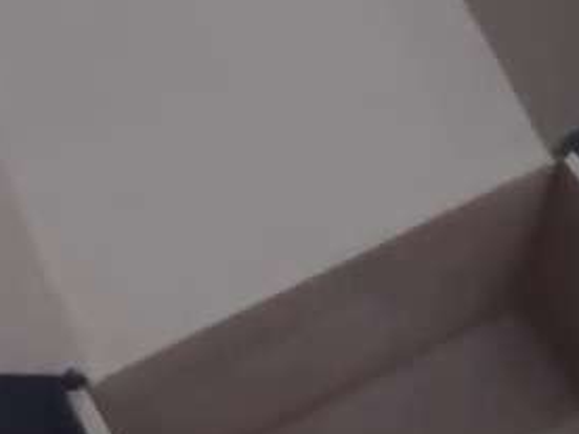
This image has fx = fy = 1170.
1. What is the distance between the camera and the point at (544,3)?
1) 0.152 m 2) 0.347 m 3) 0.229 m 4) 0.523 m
2) 0.347 m
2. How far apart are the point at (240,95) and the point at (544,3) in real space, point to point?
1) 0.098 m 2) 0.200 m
1) 0.098 m
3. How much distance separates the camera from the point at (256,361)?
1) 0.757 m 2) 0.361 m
2) 0.361 m
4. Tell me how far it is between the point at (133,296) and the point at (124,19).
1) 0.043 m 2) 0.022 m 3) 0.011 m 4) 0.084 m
4) 0.084 m
